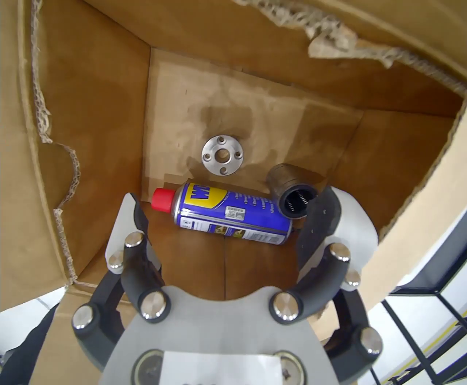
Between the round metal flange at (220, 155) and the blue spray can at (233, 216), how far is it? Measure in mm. The round metal flange at (220, 155) lies at a distance from the blue spray can at (233, 216) of about 84 millimeters.
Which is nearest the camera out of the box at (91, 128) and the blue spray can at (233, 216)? Of the box at (91, 128) and the blue spray can at (233, 216), the camera is closer to the box.
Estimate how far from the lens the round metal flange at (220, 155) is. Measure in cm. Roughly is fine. The range from the camera to the round metal flange at (220, 155) is 24 centimeters.
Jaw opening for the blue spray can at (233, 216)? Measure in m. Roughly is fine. For the blue spray can at (233, 216), the width is 0.06 meters.
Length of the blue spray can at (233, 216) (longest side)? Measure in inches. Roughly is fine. The longest visible dimension of the blue spray can at (233, 216) is 8 inches.
